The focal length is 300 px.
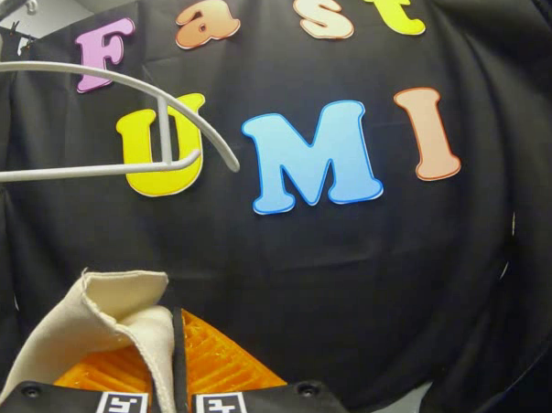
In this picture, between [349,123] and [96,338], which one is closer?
[96,338]

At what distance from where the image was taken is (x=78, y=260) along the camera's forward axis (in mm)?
762

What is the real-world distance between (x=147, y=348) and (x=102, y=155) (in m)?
0.903

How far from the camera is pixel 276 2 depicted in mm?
791

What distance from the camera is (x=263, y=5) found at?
2.601ft

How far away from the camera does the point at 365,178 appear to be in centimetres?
76.1

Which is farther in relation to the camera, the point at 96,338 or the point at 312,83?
the point at 312,83

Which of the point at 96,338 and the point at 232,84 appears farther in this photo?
the point at 232,84

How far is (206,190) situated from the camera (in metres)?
0.782

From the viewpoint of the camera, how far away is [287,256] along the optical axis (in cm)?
76.9

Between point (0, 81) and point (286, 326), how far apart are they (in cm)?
152.5

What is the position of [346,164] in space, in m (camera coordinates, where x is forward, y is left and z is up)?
(0.766, -0.194, 0.121)

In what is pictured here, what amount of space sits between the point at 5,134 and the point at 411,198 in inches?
57.23

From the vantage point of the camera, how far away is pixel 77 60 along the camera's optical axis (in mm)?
809

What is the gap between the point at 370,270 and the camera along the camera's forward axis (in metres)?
0.758

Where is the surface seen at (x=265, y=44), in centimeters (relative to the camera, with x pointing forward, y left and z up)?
(79.2, -0.8, 56.2)

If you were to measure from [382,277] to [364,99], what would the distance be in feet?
1.783

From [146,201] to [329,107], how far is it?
604 millimetres

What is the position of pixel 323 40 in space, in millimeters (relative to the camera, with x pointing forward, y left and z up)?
(779, -198, 562)

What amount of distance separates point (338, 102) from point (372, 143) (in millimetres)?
157

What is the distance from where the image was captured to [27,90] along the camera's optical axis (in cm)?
75.5
